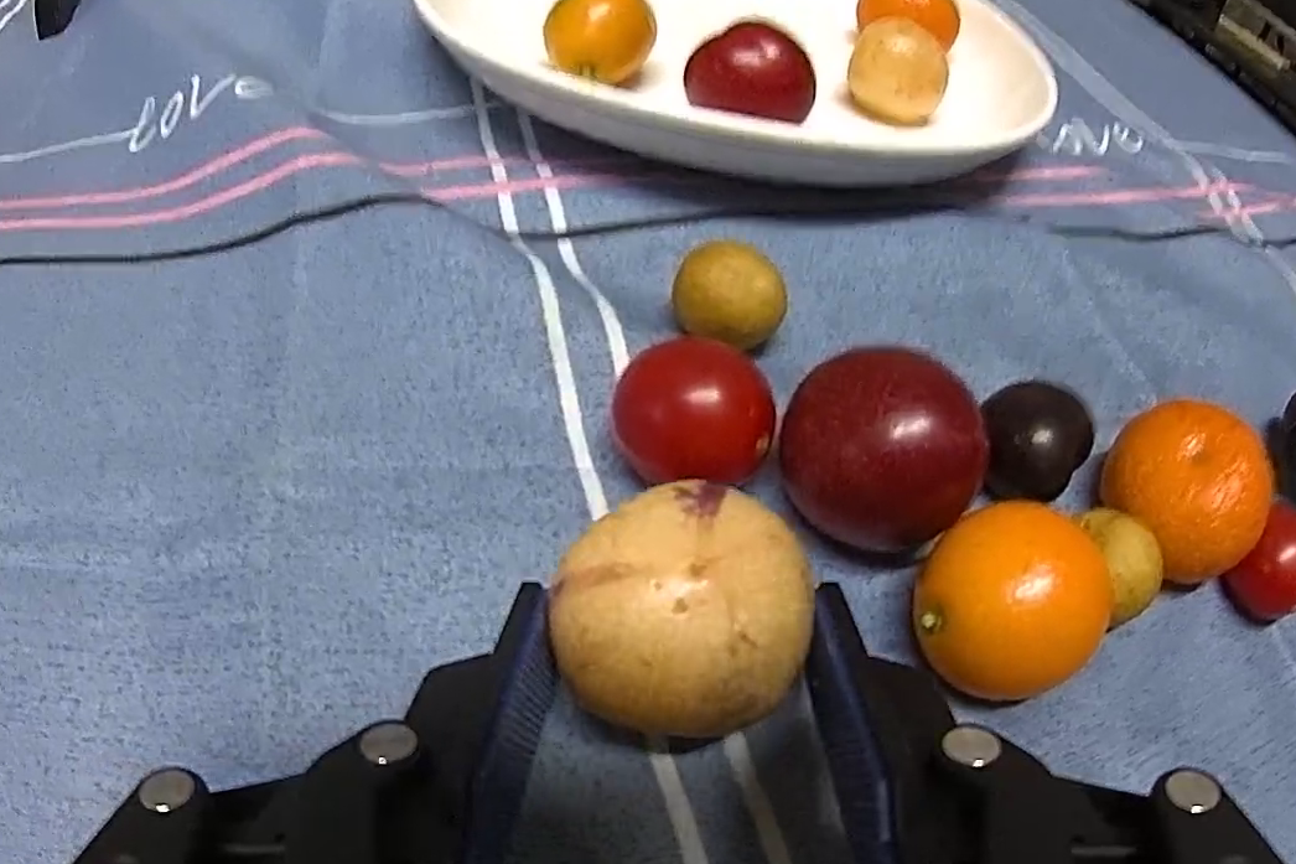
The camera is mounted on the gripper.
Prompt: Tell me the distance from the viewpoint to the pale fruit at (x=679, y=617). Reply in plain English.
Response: 10 cm.

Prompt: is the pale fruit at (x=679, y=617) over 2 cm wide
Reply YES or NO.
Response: YES.

